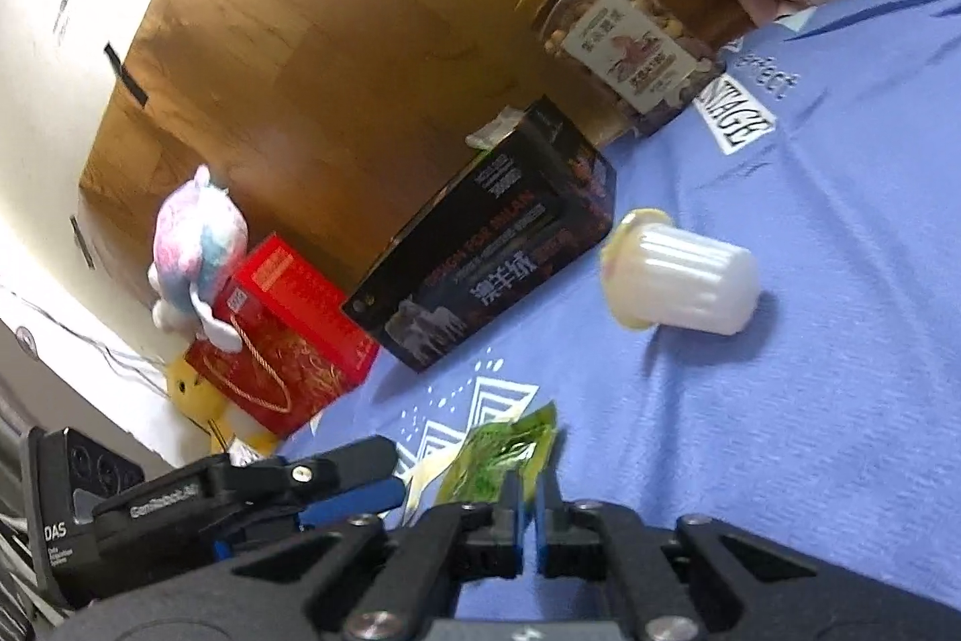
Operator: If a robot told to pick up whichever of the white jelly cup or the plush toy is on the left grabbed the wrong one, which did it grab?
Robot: The white jelly cup
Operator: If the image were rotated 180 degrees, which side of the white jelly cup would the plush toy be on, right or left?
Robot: Right
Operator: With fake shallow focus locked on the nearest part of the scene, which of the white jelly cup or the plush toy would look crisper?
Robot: The white jelly cup
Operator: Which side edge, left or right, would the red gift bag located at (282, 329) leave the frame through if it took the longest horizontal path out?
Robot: Right
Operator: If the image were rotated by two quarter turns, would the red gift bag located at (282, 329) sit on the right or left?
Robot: Right
